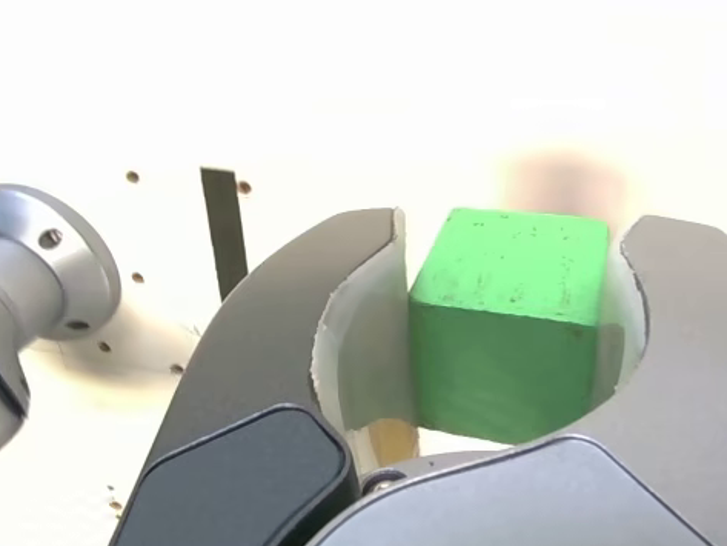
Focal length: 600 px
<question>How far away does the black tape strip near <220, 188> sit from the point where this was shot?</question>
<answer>About 317 millimeters from the camera.</answer>
